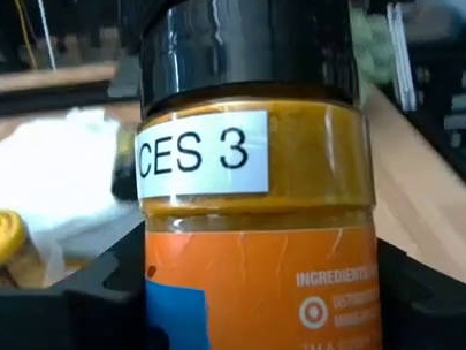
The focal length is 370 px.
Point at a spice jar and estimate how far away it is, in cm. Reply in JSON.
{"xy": [256, 191], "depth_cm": 5.2}
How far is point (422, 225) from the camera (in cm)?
37.7
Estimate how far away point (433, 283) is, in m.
0.062
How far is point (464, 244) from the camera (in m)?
0.353
